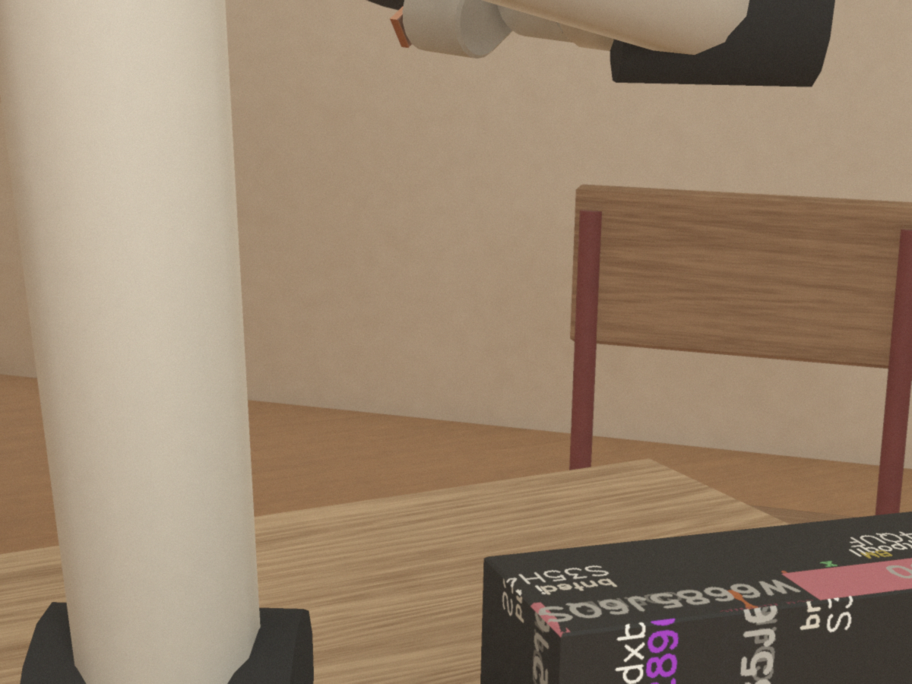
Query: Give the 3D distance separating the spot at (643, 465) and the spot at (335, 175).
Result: 275.5 cm
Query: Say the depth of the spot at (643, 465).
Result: 114.0 cm
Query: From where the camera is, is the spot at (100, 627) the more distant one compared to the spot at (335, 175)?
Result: no
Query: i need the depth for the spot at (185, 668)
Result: 46.2 cm
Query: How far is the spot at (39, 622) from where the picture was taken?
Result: 49.3 cm
